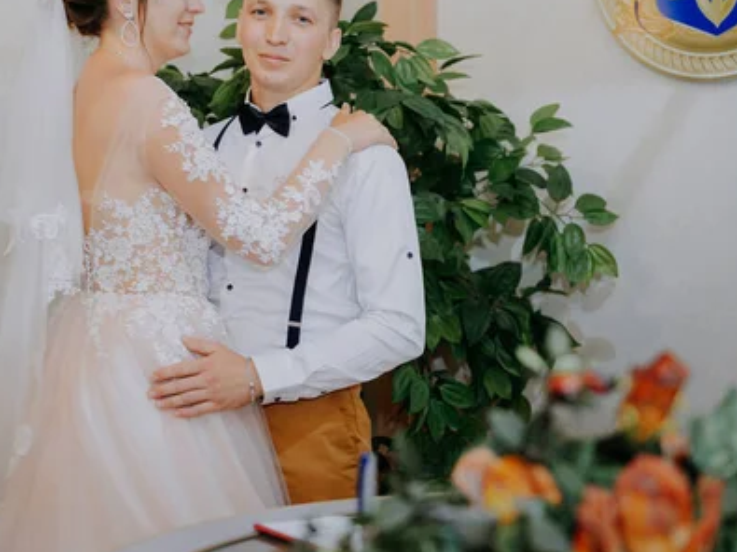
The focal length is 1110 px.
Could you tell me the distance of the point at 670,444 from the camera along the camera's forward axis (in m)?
0.78

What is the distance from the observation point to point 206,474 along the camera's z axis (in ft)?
6.64

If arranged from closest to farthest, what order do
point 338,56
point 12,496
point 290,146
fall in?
point 12,496, point 290,146, point 338,56

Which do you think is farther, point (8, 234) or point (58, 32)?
point (8, 234)

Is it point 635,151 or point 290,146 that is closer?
point 290,146

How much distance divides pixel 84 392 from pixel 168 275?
0.94ft

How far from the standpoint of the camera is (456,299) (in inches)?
116

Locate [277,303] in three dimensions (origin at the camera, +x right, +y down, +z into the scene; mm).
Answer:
(-189, 56, 2284)

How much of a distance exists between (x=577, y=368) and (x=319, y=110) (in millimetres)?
1658

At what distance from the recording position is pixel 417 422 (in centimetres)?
291

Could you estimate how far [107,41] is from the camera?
7.24 ft

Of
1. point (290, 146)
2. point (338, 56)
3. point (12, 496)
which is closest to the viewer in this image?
point (12, 496)

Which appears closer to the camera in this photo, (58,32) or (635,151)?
(58,32)

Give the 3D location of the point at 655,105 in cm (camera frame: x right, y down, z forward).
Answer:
(78, -47, 306)

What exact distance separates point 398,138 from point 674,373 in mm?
2135

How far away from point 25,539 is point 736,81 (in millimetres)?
2069

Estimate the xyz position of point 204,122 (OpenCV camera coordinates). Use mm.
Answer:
(-450, -422, 3013)

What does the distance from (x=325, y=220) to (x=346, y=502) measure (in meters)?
0.79

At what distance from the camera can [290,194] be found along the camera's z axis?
2106 millimetres

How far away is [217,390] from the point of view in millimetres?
2087

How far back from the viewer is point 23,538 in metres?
1.90

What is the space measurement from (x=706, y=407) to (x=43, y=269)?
181 centimetres

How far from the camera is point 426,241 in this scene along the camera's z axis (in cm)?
281
